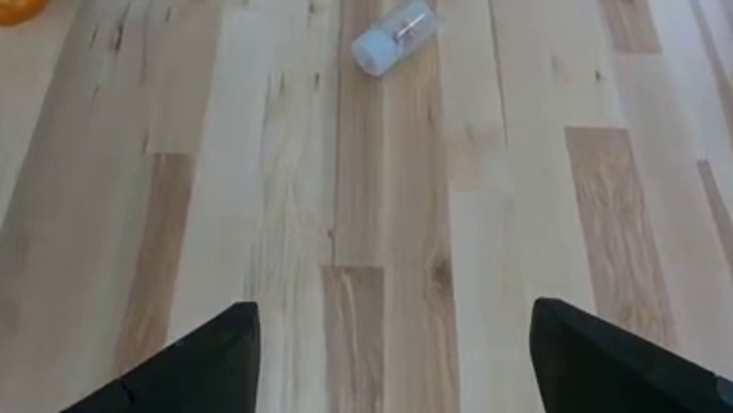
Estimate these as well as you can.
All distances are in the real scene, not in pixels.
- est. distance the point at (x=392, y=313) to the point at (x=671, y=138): 9.7 in
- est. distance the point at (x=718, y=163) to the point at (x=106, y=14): 19.1 in
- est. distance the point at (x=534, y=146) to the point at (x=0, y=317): 14.7 in
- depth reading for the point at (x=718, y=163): 17.4 in
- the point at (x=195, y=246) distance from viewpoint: 15.5 in
